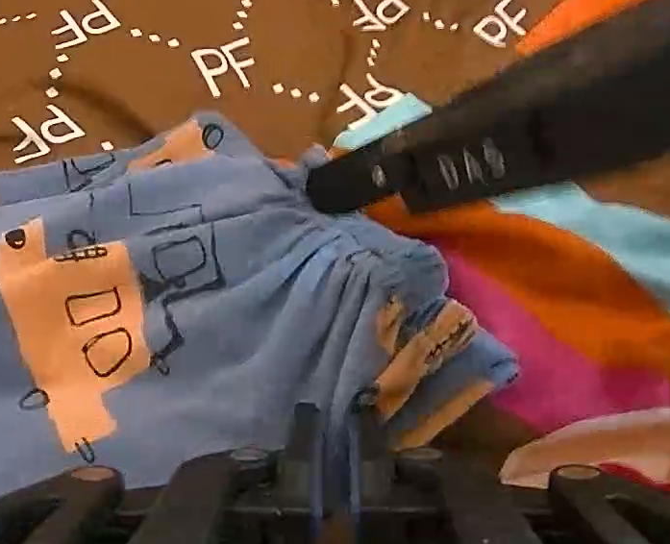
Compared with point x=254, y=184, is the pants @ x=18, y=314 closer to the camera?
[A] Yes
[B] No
A
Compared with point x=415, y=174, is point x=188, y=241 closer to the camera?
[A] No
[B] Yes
A
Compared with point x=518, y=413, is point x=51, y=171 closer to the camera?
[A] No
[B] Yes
A
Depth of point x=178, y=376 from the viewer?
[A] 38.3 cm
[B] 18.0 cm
B
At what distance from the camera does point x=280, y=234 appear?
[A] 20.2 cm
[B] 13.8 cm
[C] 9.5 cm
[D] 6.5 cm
A
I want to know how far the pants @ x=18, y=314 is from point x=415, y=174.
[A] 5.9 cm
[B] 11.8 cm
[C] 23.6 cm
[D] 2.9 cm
B
